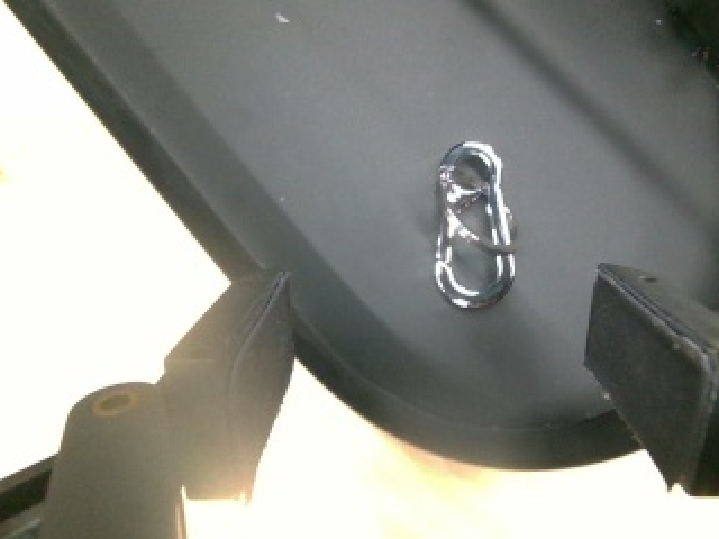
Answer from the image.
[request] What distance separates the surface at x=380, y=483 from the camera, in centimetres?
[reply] 15.0 cm
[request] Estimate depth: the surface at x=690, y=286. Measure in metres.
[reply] 0.140 m
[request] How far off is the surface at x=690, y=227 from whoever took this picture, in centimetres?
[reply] 14.0 cm
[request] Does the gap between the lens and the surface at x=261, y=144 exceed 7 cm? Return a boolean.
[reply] true
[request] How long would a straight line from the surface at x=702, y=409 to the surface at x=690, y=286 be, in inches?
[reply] 3.7 in
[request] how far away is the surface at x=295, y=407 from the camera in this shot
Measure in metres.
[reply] 0.154 m
